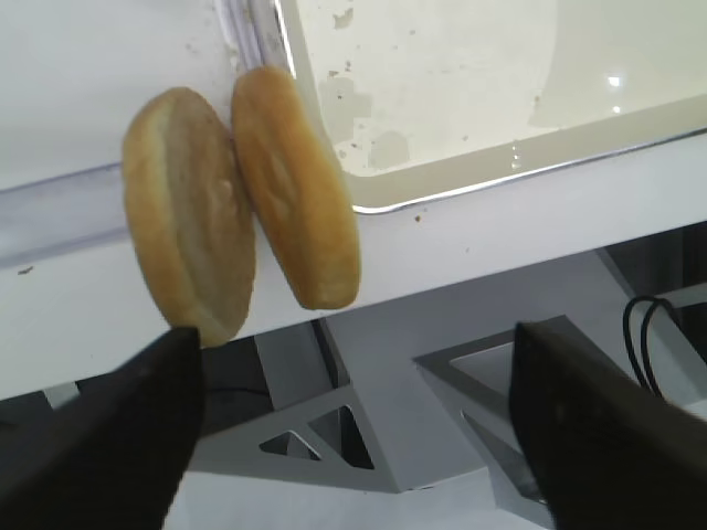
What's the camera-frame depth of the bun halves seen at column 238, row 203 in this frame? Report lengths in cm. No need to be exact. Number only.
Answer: 22
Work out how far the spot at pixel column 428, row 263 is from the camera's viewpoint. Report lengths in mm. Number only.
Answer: 287
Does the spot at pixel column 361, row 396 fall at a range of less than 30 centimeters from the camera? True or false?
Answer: false
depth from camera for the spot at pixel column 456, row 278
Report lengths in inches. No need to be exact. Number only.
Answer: 12
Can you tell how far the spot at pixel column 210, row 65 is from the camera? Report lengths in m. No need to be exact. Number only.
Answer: 0.23
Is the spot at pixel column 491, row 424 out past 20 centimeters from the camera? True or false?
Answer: true
